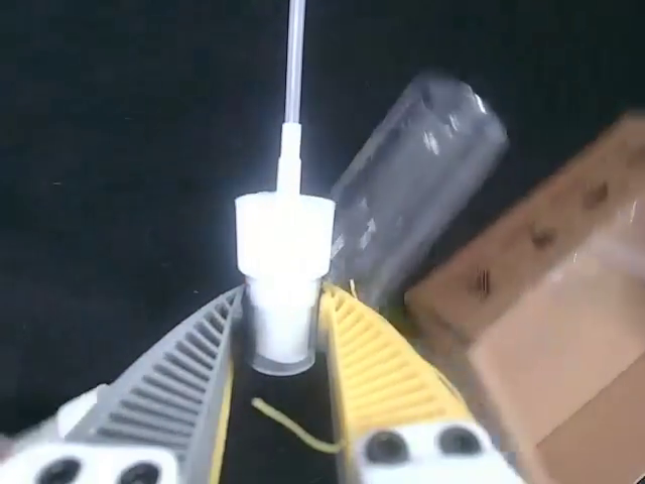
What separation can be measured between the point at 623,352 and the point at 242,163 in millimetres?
259

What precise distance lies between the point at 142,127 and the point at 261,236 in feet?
0.295

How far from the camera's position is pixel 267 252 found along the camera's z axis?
0.379 feet

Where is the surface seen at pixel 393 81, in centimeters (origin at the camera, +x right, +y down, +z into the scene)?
(3.6, -6.9, 20.2)

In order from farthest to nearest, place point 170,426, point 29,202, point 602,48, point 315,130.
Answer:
point 602,48 → point 315,130 → point 29,202 → point 170,426

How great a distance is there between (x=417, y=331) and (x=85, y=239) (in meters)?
0.158

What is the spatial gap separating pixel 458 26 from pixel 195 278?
16.1 centimetres

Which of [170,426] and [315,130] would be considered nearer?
[170,426]

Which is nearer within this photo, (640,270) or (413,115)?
(413,115)

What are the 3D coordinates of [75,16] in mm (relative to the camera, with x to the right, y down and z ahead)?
(-84, -78, 162)

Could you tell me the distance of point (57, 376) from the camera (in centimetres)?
18.5

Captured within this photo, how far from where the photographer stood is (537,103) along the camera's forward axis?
0.228 meters

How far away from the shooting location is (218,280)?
0.197 meters

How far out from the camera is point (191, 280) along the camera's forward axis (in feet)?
0.633

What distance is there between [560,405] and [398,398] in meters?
0.235

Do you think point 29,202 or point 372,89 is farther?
point 372,89

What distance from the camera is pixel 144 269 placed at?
0.612ft

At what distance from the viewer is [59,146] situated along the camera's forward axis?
0.169 metres

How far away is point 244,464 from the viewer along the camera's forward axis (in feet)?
0.715

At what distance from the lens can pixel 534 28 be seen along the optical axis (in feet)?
0.716

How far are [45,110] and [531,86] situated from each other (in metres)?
0.213

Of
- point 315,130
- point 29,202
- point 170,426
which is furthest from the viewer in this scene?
point 315,130

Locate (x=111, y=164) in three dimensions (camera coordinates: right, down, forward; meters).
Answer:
(-0.076, -0.028, 0.175)
